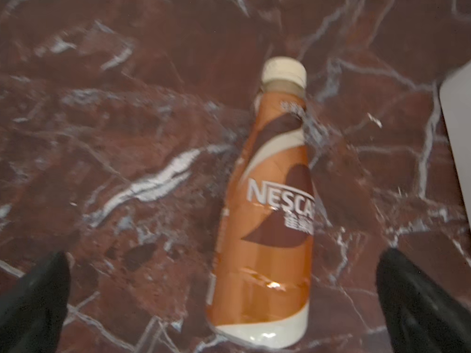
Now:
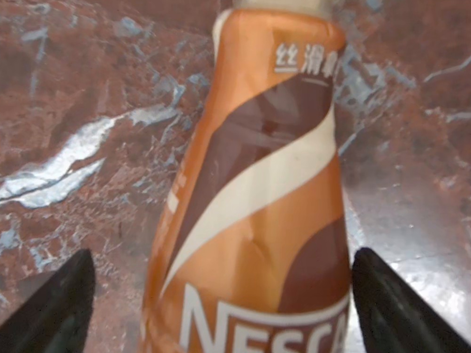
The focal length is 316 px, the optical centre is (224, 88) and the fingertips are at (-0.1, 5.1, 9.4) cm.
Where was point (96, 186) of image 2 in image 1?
[184, 187]
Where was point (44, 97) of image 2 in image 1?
[163, 138]
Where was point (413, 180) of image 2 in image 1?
[346, 181]
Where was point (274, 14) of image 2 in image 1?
[280, 93]
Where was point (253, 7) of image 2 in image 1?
[273, 90]
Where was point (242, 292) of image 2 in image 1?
[270, 178]
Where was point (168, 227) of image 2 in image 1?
[243, 164]
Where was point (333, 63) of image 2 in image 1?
[301, 112]
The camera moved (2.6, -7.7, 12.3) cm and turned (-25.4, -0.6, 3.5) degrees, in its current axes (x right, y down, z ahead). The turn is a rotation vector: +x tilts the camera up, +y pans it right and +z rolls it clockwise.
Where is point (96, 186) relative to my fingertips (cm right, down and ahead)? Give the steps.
In image 1: (184, 187)
Lens distortion: small
Corrected for the turn = (184, 187) rotated by (25.4, 0.6, -3.5) degrees = (190, 46)
Parallax in y = 46 - 186 = -140 px
Pixels from centre = 46 - 88 = -42 px
Depth = (focal length × move down - pixels from centre × move ahead) / parallax = (316 × (-7.7) - (-42) × 12.3) / (-140) = (-2433.2 - (-516.6)) / (-140) = -1916.6 / (-140) = 13.7 cm
Right of the camera ≈ -5.5 cm
Down from the camera ≈ 3.9 cm
Offset = (right, down, depth) - fingertips = (-5.5, 3.9, 13.7) - (-0.1, 5.1, 9.4) = (-5.4, -1.2, 4.3) cm
Between the fingers? no
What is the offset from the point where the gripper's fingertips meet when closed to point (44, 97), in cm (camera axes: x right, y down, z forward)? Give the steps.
In image 1: (163, 138)
Lens distortion: small
Corrected for the turn = (163, 138) rotated by (25.4, 0.6, -3.5) degrees = (164, -1)
Parallax in x = 164 - 44 = 120 px
Pixels from centre = 164 - 224 = -60 px
Depth = (focal length × move right - pixels from centre × move ahead) / parallax = (316 × 2.6 - (-60) × 12.3) / 120 = (821.6 - (-738)) / 120 = 1559.6 / 120 = 13.0 cm
Right of the camera = (x - centre x) × depth / focal length = (44 - 224) × 13.0 / 316 = -7.4 cm
Down from the camera = (y - centre y) × depth / focal length = (97 - 88) × 13.0 / 316 = 0.4 cm
Offset = (right, down, depth) - fingertips = (-7.4, 0.4, 13.0) - (-0.1, 5.1, 9.4) = (-7.3, -4.7, 3.6) cm
Between the fingers? no
